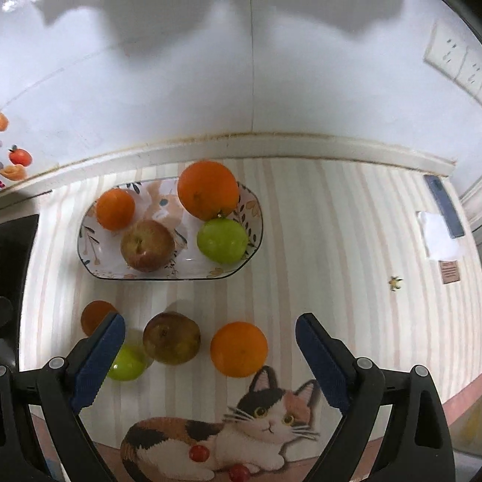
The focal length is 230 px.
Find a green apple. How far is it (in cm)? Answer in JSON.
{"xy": [222, 240], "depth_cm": 26.2}
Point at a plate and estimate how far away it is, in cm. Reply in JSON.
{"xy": [250, 256], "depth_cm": 28.0}
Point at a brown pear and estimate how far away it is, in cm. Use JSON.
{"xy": [171, 337], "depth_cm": 23.1}
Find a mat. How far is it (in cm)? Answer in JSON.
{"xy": [340, 259], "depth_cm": 29.2}
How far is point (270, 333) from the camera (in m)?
0.271
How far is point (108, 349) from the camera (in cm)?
9.0
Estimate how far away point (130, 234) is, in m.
0.264
